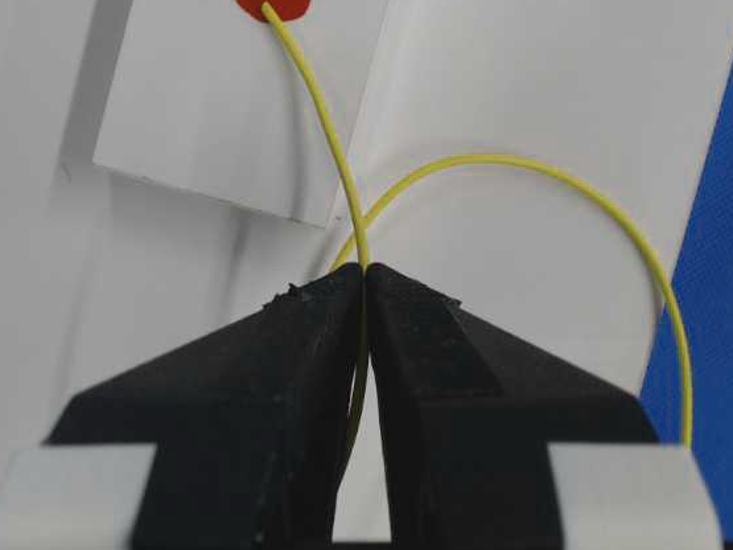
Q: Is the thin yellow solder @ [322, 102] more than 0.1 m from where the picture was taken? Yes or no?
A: yes
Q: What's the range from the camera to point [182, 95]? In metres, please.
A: 0.188 m
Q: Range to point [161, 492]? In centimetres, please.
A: 6.6 cm
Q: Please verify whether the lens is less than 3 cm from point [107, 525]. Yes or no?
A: no
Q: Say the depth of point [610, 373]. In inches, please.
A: 8.6 in
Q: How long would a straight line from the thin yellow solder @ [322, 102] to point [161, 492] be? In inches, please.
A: 5.1 in
